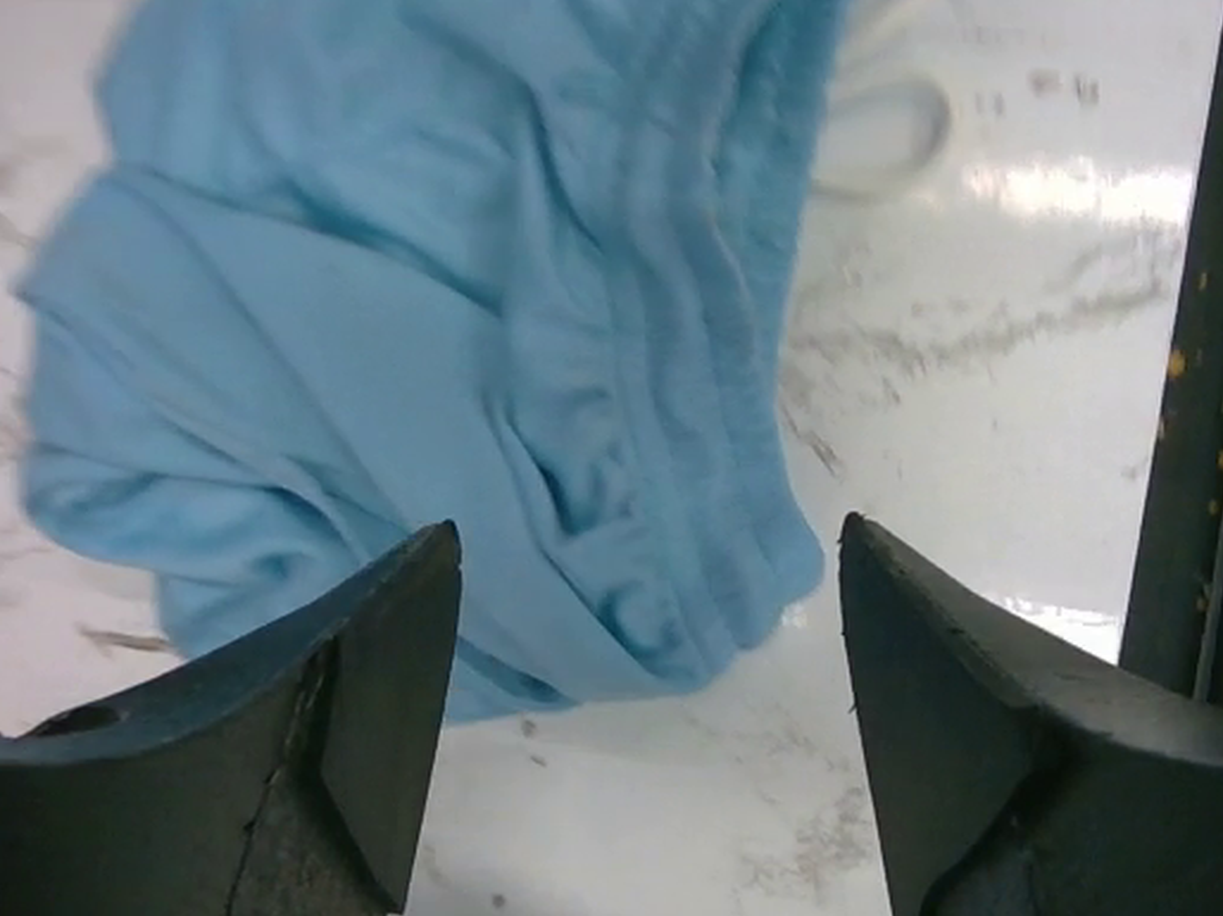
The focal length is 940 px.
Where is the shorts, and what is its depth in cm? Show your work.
Pixel: (479, 260)
Endpoints: (66, 209), (786, 302)
Apparent size = √((786 - 66)² + (302 - 209)²) = 726 px
Actual size ≈ 24.2 cm
Distance = focal length × actual size / apparent size = 940 × 24.2 / 726 = 31.3 cm
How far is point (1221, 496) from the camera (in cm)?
27.8
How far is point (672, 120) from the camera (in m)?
0.26
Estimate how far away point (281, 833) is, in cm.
7.9
